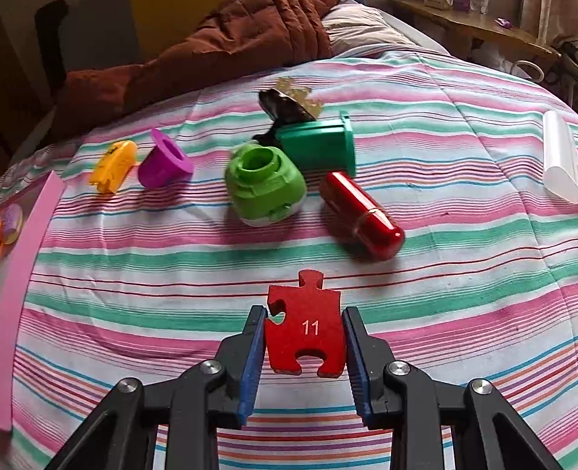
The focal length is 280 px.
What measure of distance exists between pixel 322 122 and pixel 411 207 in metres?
0.096

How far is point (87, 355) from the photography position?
0.147m

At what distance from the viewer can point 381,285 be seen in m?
0.158

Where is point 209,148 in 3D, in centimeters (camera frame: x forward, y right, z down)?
(26.4, -7.9, -8.6)

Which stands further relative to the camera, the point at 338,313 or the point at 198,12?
the point at 198,12

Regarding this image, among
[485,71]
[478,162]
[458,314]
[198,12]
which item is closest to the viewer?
[458,314]

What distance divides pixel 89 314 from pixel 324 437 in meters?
0.182

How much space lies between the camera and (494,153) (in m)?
0.213

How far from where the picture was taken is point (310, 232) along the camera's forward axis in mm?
189

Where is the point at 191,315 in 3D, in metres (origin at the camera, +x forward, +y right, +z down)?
(0.162, -0.061, 0.050)

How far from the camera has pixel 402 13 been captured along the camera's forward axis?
738 mm

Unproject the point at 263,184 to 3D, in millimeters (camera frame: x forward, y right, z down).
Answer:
(175, -16, -31)

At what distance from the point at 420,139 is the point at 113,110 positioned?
1.366 feet

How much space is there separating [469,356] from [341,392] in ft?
0.243

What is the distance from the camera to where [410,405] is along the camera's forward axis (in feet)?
0.192

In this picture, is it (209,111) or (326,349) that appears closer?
(326,349)

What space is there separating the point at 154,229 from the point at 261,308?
14.2cm

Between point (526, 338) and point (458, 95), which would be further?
point (458, 95)

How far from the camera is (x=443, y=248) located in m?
0.165

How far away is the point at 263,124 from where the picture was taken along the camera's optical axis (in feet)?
0.915

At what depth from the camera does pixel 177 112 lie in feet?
1.070

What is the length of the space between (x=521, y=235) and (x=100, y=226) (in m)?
0.358

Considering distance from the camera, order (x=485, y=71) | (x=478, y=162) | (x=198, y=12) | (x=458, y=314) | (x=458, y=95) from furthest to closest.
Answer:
(x=198, y=12), (x=485, y=71), (x=458, y=95), (x=478, y=162), (x=458, y=314)
